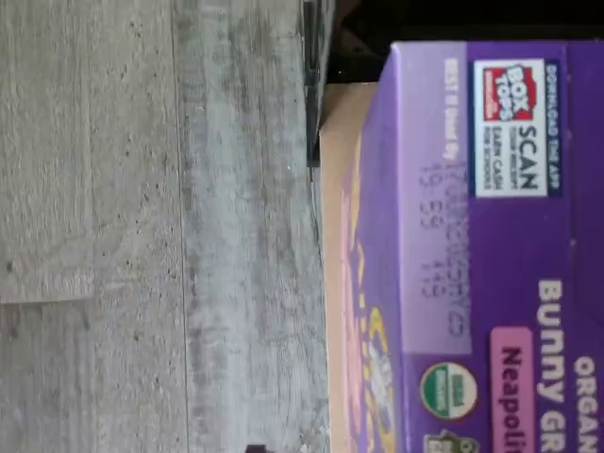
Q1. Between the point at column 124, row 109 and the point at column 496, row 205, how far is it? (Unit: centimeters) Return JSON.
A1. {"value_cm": 32.5}

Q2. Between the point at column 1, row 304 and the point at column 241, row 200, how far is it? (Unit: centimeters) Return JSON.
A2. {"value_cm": 16.6}

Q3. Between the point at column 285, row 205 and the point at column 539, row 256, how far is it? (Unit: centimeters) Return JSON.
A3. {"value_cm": 28.3}

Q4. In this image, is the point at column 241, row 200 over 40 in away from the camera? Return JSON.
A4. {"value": false}

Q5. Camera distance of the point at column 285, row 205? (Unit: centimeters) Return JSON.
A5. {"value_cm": 37.7}

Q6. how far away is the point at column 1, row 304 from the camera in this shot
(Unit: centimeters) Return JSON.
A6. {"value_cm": 36.6}

